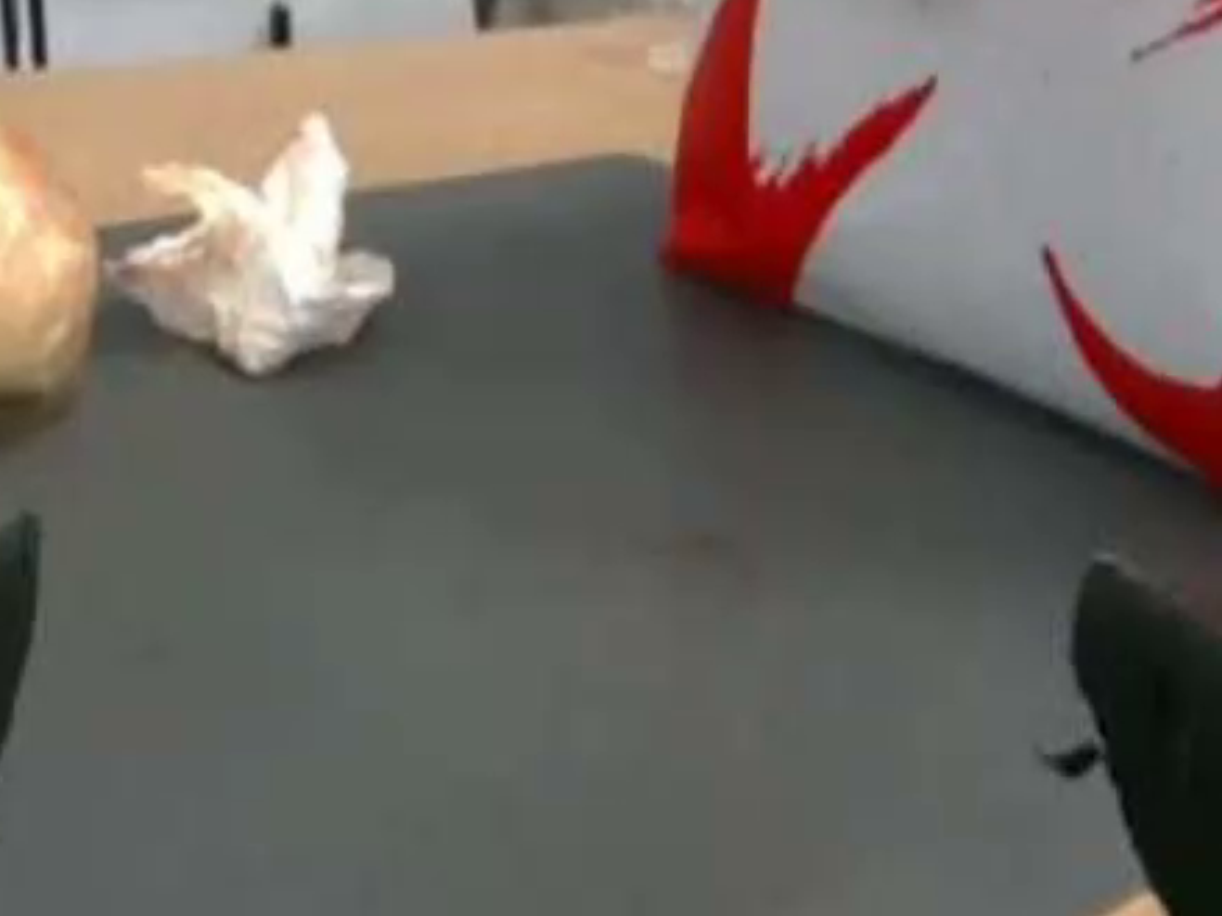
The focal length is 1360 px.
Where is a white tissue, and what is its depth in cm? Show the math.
Position in the image: (257, 282)
Endpoints: (138, 301), (341, 216)
Apparent size = √((341 - 138)² + (301 - 216)²) = 220 px
Real size ≈ 6.8 cm
Depth = focal length · real size / apparent size = 1360 · 6.8 / 220 = 42.0 cm
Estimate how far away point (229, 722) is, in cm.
27.1
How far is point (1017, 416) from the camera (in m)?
0.417
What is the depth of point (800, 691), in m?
0.292
